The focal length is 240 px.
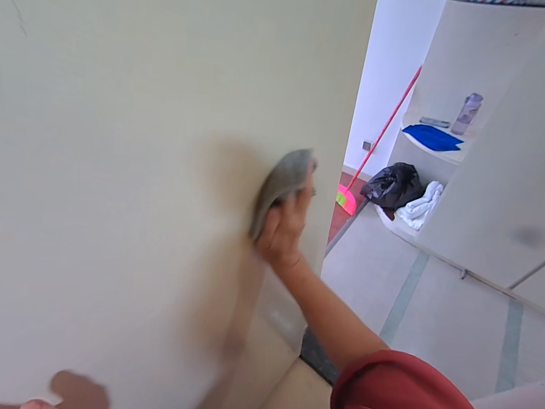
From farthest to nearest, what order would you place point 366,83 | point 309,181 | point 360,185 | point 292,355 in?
point 360,185, point 366,83, point 292,355, point 309,181

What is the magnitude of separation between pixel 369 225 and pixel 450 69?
112.9cm

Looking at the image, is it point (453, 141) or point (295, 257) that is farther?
point (453, 141)

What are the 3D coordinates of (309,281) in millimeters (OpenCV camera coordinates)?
(55, 113, 355)

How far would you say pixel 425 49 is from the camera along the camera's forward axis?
1421 mm

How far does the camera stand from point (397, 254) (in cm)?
171.4

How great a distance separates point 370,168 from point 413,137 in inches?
27.19

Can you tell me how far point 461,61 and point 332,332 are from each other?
180.8 cm

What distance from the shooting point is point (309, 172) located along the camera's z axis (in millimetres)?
332

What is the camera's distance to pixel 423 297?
150.1 cm

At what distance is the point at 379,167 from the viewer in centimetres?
206.1

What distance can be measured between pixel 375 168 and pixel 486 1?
3.915ft

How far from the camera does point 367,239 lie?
1829mm

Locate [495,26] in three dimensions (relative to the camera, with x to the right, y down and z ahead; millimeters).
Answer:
(1146, -915, 1247)

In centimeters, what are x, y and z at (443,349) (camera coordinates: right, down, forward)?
(97.0, 82.6, 137.8)

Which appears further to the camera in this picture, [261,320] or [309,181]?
[261,320]

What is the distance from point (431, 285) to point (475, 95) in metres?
1.126

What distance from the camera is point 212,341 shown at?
422mm

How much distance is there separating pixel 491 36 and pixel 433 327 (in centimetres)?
162.3

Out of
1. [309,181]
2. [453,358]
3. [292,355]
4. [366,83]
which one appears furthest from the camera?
[366,83]

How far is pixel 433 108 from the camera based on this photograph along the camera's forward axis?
1.607m

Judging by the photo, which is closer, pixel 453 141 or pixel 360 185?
pixel 453 141

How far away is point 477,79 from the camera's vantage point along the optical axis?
1.353 m
